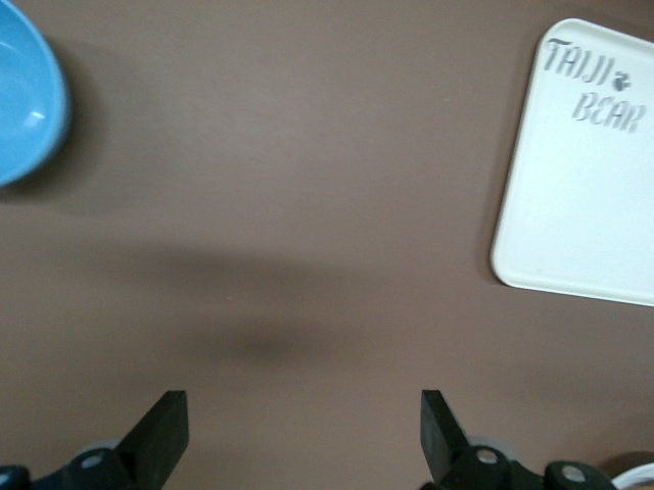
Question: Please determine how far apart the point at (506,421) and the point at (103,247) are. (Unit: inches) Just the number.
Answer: 17.5

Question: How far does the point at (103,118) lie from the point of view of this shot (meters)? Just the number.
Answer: 0.314

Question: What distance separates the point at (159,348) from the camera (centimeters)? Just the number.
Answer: 35.0

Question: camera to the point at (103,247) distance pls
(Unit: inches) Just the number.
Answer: 12.9

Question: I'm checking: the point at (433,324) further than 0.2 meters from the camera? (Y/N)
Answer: Y.

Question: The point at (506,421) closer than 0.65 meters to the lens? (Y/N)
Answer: Y.

